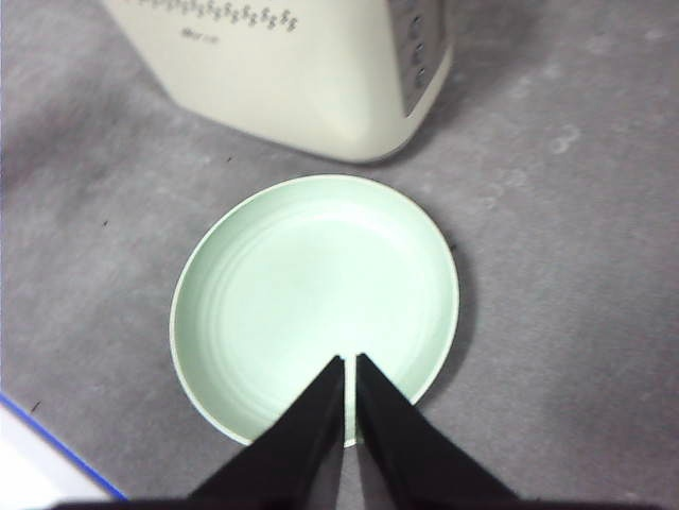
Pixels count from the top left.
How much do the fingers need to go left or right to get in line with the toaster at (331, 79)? 1.1cm left
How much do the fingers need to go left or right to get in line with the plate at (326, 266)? 1.7cm left
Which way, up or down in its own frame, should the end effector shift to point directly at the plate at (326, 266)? Down
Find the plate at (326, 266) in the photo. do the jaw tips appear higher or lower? Lower
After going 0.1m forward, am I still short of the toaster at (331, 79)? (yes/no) Yes
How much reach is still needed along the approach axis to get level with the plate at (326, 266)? 22.7cm
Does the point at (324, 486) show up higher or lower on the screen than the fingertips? Lower
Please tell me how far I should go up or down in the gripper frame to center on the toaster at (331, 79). 6.5cm up
